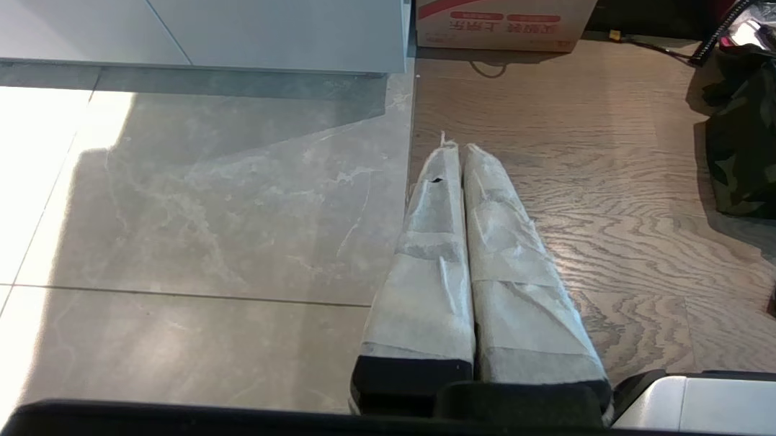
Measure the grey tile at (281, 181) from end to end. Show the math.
Actual size ≈ 59.7 cm
Endpoints: (64, 168), (404, 189)
Size in pixels = √((404 - 64)² + (189 - 168)²) = 341 px
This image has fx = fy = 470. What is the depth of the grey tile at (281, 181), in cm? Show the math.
Depth = focal length · actual size / size in pixels = 470 · 59.7 / 341 = 82.3 cm
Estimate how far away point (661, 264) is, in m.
0.737
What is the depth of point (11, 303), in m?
0.727
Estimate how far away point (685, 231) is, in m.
0.759
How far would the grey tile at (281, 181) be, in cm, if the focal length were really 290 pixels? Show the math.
Depth = focal length · actual size / size in pixels = 290 · 59.7 / 341 = 50.8 cm
